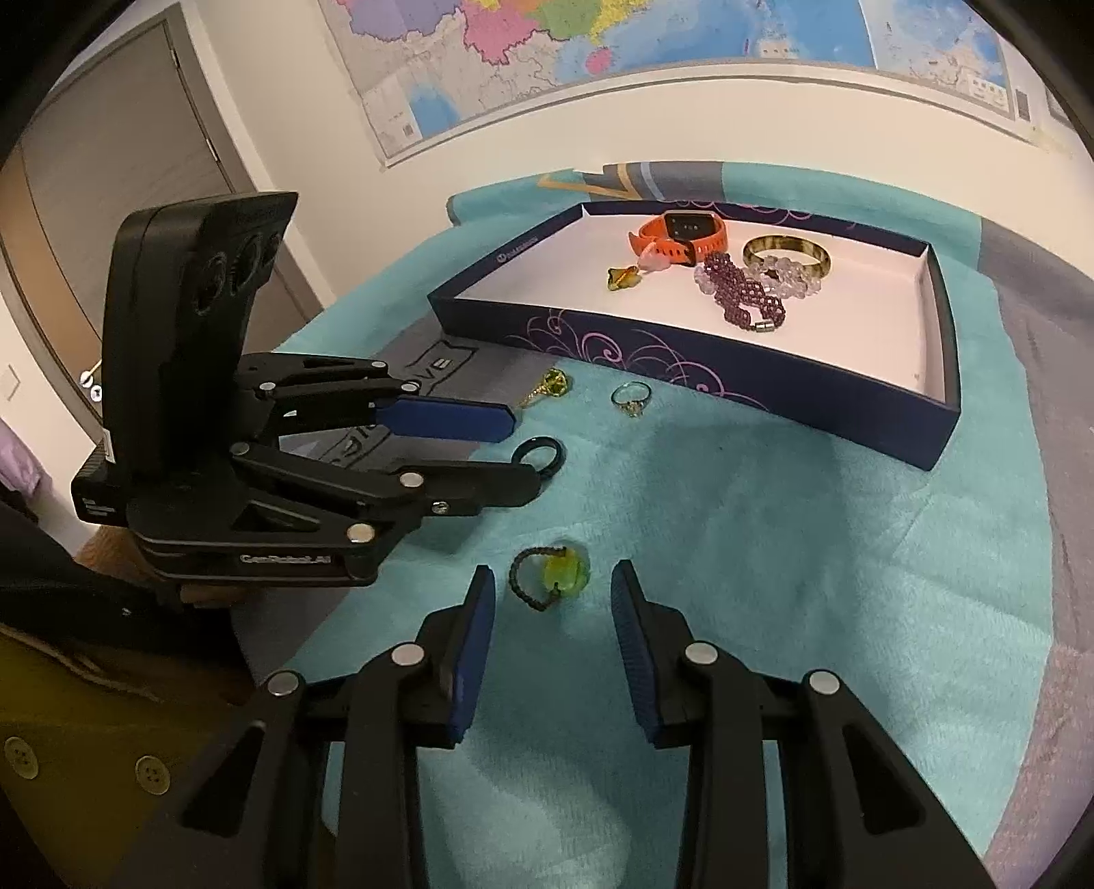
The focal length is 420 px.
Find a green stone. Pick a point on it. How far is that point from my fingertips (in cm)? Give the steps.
Where the fingertips would meet: at (552, 588), depth ≈ 12.9 cm
Green stone: at (564, 572), depth ≈ 13.2 cm
Forward = object depth − fingertip depth = 13.2 − 12.9 = 0.3 cm
Right of the fingertips ≈ 0.4 cm
Down from the fingertips ≈ -0.5 cm
Total distance = √(forward² + right² + down²) = √(0.3² + 0.4² + (-0.5)²) = 0.7 cm
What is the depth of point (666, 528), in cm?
13.6
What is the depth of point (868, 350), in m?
0.15
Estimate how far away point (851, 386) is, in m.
0.12
